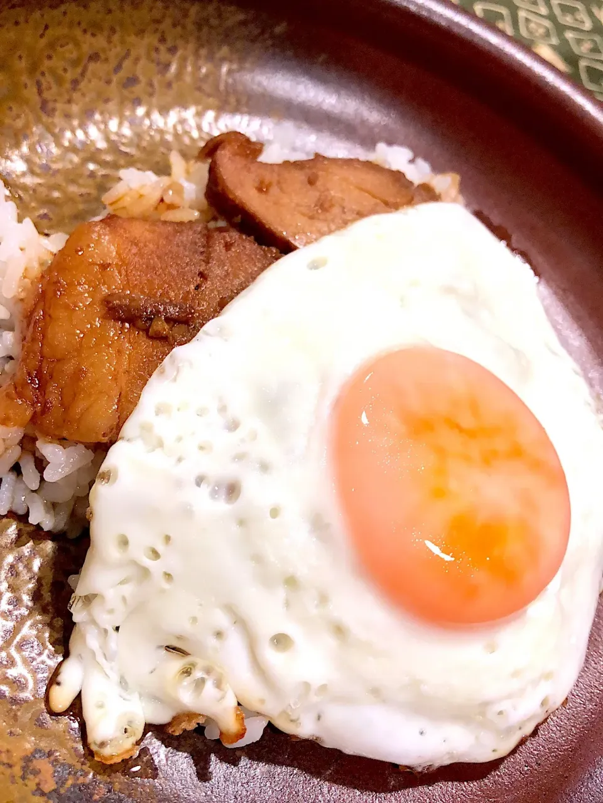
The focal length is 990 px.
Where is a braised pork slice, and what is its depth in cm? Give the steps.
Location: (300, 191)
Edges: (208, 185), (436, 199)
Apparent size = sqrt((436 - 208)^2 + (199 - 185)^2) = 228 px
Actual size: about 4.0 cm
Depth = focal length * actual size / apparent size = 990 * 4.0 / 228 = 17.4 cm
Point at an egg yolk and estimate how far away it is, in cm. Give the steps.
Location: (448, 487)
Edges: (385, 354), (508, 614)
Apparent size = sqrt((508 - 385)^2 + (614 - 354)^2) = 288 px
Actual size: about 4.1 cm
Depth = focal length * actual size / apparent size = 990 * 4.1 / 288 = 14.1 cm
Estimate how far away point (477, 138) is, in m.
0.203
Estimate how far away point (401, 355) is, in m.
0.149
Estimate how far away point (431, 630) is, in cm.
14.2
